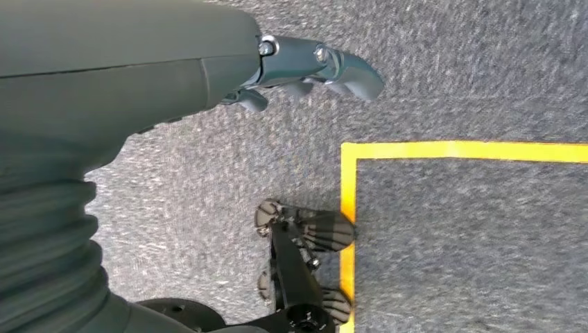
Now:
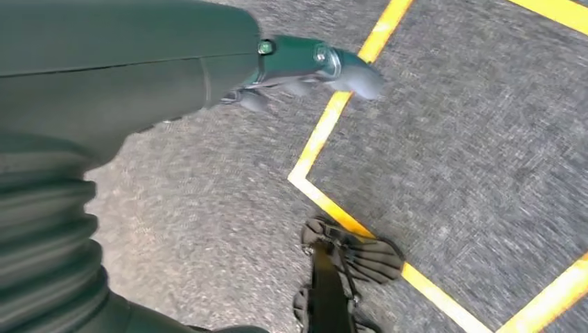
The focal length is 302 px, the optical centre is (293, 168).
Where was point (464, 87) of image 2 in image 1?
[386, 20]
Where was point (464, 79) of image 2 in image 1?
[385, 12]
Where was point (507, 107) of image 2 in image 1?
[422, 33]
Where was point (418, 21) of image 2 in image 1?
out of view
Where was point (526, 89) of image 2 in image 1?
[435, 15]
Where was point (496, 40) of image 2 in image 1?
out of view
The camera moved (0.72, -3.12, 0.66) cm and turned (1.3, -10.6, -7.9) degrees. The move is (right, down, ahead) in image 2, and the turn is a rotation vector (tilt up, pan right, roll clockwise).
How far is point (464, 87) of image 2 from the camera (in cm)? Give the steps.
Match in image 1: (386, 20)
Lens distortion: small
Corrected for the turn = (386, 20) rotated by (-1.3, 10.6, 7.9) degrees = (471, 35)
Disparity in y = 35 − 87 = -52 px
Pixels from centre = 35 − 168 = -133 px
Depth = (focal length × move down − pixels from centre × move ahead) ÷ disparity = (302 × (-3.12) − (-133) × 0.66) ÷ (-52) = (-942.24 − (-87.78)) ÷ (-52) = -854.46 ÷ (-52) = 16.4 cm
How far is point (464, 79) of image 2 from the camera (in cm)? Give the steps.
Match in image 1: (385, 12)
Lens distortion: small
Corrected for the turn = (385, 12) rotated by (-1.3, 10.6, 7.9) degrees = (471, 27)
Disparity in y = 27 − 79 = -52 px
Pixels from centre = 27 − 168 = -141 px
Depth = (focal length × move down − pixels from centre × move ahead) ÷ disparity = (302 × (-3.12) − (-141) × 0.66) ÷ (-52) = (-942.24 − (-93.06)) ÷ (-52) = -849.18 ÷ (-52) = 16.3 cm
